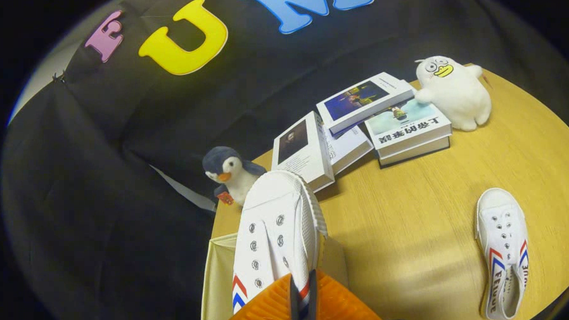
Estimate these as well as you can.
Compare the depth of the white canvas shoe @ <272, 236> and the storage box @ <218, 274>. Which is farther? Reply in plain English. The more distant is the storage box.
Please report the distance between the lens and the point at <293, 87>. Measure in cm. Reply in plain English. The camera is 73.9 centimetres from the point at <293, 87>.
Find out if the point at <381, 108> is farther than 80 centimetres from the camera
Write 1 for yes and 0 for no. 0
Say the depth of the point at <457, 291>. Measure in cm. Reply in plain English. Looks like 16.4 centimetres.
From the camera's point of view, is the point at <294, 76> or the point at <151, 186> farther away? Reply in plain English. My answer is the point at <151, 186>.
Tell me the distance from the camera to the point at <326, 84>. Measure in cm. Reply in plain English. Looks like 72.7 centimetres.
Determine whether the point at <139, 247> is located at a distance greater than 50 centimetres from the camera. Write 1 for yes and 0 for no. 1
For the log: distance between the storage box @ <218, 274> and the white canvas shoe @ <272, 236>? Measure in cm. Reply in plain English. The distance is about 26.2 centimetres.
